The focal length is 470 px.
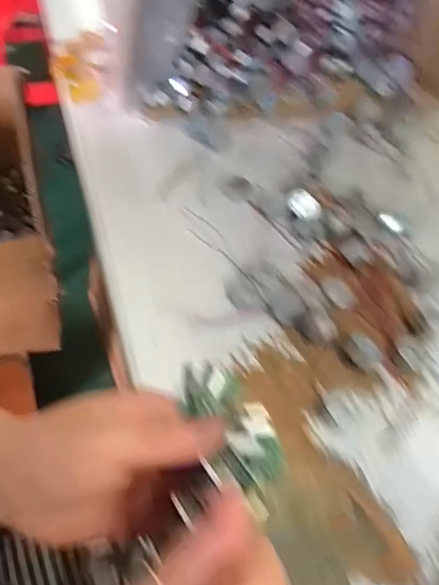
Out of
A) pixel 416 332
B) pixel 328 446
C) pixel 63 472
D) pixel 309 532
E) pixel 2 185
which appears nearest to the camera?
pixel 63 472

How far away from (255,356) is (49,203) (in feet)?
4.099

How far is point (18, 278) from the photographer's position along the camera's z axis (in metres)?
0.532

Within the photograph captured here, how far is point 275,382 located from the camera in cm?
38.1

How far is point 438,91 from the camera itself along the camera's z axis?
574 millimetres

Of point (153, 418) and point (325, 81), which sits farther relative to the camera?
point (325, 81)

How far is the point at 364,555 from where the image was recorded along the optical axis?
13.15 inches

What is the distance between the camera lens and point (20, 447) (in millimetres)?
223

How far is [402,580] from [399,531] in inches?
1.00

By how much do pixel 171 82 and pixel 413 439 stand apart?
0.394 meters

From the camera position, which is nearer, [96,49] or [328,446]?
[328,446]

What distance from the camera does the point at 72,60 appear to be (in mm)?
513

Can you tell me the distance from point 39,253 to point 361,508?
38.1 cm

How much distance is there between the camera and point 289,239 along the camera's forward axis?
450 millimetres

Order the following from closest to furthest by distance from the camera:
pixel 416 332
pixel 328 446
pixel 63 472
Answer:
pixel 63 472 < pixel 328 446 < pixel 416 332

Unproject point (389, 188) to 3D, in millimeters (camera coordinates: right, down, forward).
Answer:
(165, -112, 508)

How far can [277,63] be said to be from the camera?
0.568 meters

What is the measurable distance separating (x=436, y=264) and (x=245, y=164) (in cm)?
19.5

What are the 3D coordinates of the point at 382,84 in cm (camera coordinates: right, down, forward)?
(19.0, -25.7, 58.6)

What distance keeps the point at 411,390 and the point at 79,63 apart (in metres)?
0.474

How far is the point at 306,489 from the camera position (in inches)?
13.50

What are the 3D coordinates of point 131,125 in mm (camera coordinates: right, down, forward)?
(-98, -184, 481)

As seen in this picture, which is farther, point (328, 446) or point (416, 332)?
point (416, 332)
